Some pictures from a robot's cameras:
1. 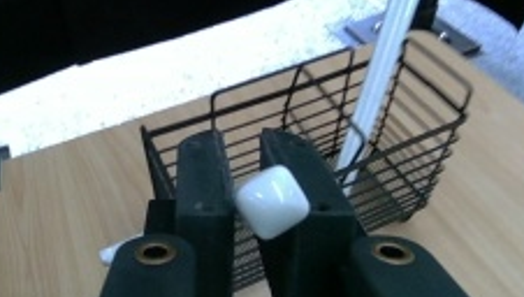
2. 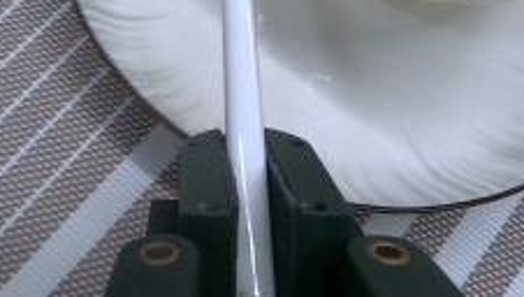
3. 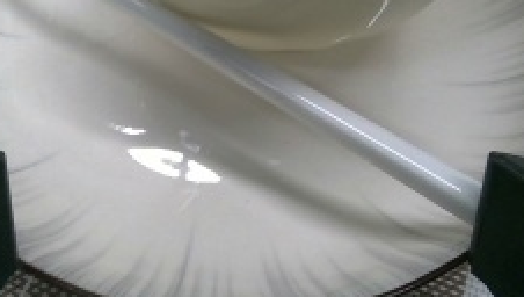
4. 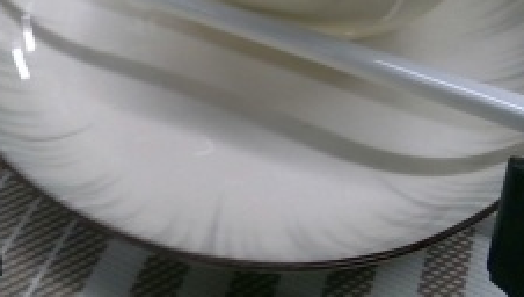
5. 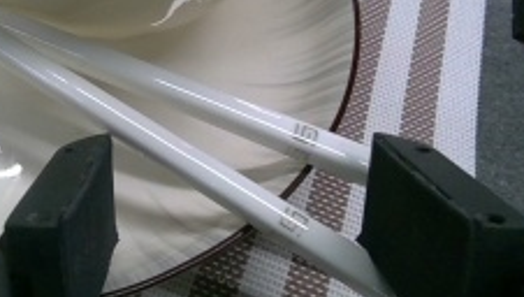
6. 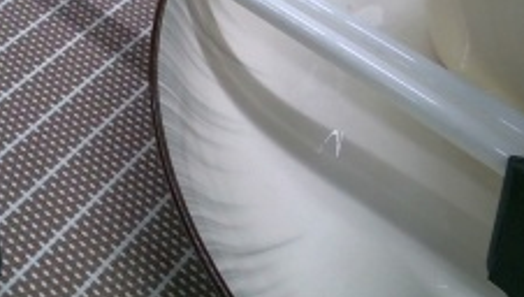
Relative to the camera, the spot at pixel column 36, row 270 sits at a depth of 11 cm.
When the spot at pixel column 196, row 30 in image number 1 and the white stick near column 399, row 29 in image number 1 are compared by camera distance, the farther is the spot at pixel column 196, row 30 in image number 1.
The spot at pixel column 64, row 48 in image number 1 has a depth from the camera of 125 cm.
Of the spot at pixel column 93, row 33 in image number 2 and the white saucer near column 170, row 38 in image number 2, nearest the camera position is the spot at pixel column 93, row 33 in image number 2.
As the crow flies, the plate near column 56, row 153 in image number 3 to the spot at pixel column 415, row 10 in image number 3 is 10 cm.
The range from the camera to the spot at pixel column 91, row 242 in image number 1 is 42 cm.
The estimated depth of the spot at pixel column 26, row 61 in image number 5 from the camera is 10 cm.
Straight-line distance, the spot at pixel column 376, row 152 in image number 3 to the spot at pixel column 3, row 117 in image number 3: 10 cm.
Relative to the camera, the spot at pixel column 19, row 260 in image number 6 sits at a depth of 11 cm.
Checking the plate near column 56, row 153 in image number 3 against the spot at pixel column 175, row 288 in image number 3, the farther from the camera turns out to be the plate near column 56, row 153 in image number 3.
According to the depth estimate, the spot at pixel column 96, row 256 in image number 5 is 8 cm from the camera.
